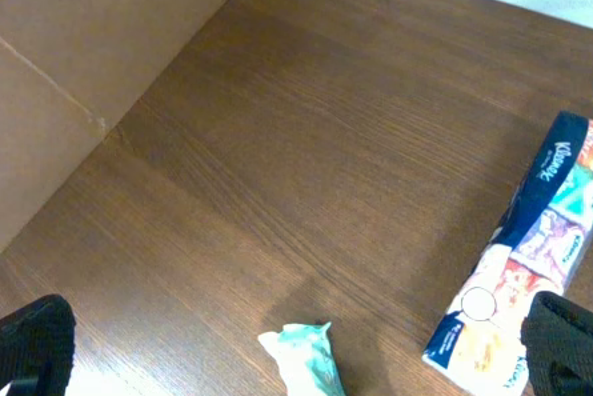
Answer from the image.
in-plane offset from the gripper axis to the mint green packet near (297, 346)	0.6 inches left, 9.3 inches down
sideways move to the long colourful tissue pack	7.1 inches right
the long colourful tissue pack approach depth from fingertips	8.5 inches
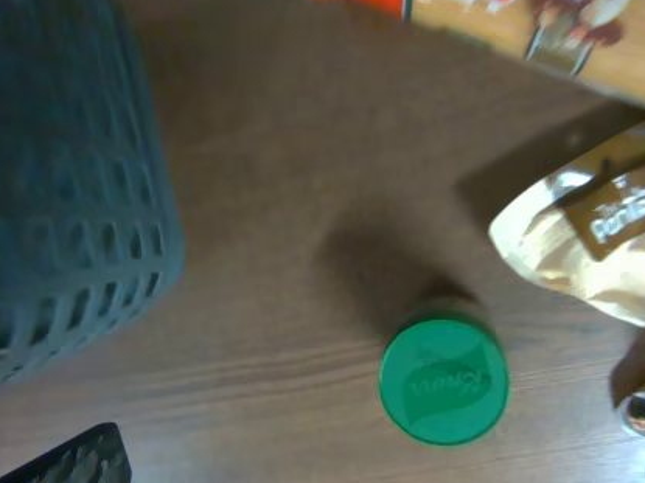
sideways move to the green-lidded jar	1.0 inches right
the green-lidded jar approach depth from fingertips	5.3 inches
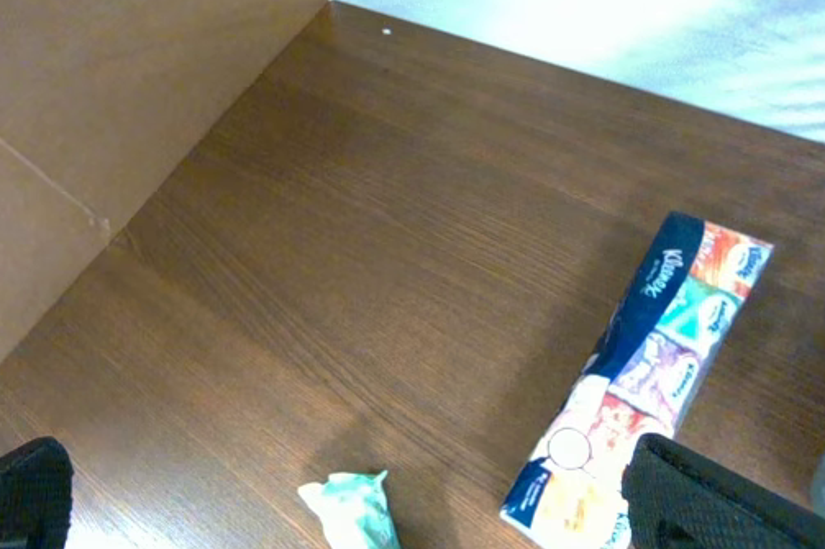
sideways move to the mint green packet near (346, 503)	0.6 inches left
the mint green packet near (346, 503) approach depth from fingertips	7.7 inches
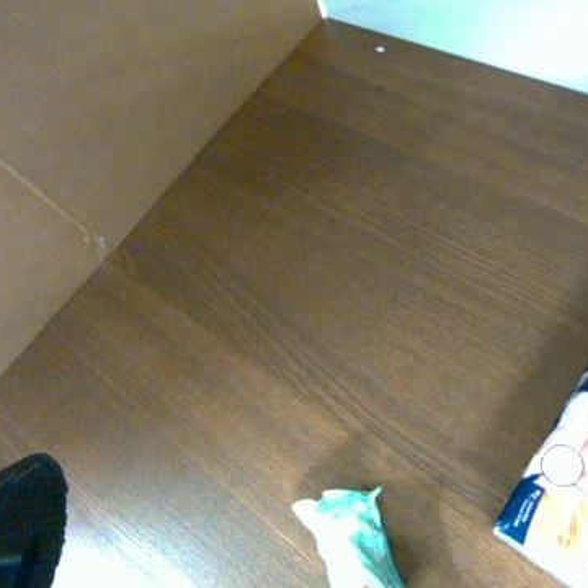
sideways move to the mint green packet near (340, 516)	0.6 inches left
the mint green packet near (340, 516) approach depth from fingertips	7.8 inches
